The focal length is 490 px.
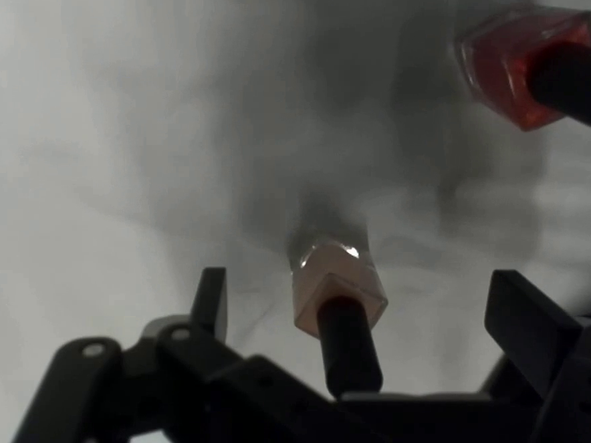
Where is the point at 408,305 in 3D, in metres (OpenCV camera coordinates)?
(0.052, 0.038, 0.229)

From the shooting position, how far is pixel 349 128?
0.193 meters

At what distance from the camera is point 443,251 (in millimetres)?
218

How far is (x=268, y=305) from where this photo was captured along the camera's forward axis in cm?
23.0

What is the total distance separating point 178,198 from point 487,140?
12.6 centimetres

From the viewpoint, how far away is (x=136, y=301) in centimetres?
22.8

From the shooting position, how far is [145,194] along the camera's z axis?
20.3 centimetres

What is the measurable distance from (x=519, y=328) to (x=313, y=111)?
103mm

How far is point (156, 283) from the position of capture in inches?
8.80

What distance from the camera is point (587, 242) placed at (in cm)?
21.6

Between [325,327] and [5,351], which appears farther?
[5,351]

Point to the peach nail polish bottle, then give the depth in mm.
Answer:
(335, 290), 181 mm

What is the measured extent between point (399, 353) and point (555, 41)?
154 mm

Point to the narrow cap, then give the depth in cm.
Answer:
(349, 348), 15.8 cm

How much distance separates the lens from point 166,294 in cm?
22.6

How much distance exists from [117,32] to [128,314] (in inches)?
5.02

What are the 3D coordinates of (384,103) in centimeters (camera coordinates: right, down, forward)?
(3.4, -4.5, 18.9)

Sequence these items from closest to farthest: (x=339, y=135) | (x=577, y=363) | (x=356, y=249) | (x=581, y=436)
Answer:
(x=581, y=436) → (x=577, y=363) → (x=339, y=135) → (x=356, y=249)

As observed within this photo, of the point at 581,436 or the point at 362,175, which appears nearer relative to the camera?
the point at 581,436
